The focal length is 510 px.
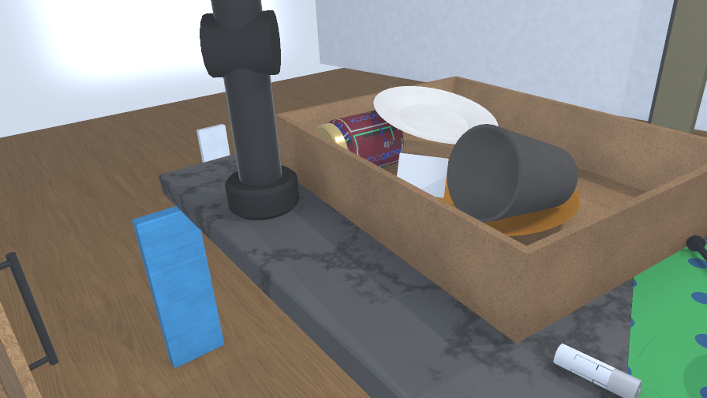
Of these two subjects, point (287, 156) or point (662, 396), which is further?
point (287, 156)

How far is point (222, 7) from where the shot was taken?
0.47 metres

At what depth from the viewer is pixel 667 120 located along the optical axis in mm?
1840

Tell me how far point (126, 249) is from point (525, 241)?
216.3cm

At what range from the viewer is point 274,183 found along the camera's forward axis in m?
0.55

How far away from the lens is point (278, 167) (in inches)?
21.79

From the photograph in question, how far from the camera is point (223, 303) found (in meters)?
1.90

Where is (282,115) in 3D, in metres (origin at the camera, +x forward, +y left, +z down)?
(0.633, 0.087, -0.103)

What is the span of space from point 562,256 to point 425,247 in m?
0.11

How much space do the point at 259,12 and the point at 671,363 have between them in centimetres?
43.8

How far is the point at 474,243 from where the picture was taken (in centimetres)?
37.4

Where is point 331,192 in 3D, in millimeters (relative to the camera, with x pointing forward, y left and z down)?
(560, 25, -7)

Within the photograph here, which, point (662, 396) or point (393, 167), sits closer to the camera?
point (662, 396)

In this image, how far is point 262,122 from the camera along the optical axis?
519 millimetres

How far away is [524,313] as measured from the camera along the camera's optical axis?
0.35 meters

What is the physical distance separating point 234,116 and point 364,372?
28.9 cm

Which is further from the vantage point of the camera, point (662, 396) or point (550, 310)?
point (550, 310)
